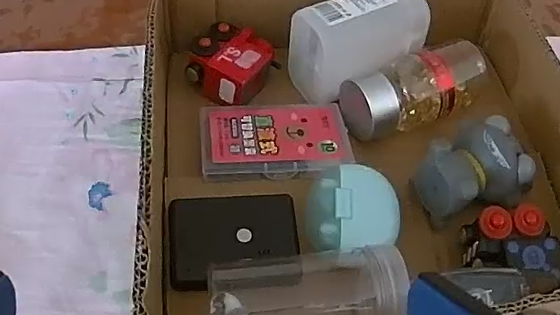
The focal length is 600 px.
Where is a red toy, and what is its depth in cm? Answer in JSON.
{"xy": [229, 63], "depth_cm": 37.1}
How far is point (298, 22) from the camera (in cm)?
36.0
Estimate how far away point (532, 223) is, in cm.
28.8
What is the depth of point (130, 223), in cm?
34.8
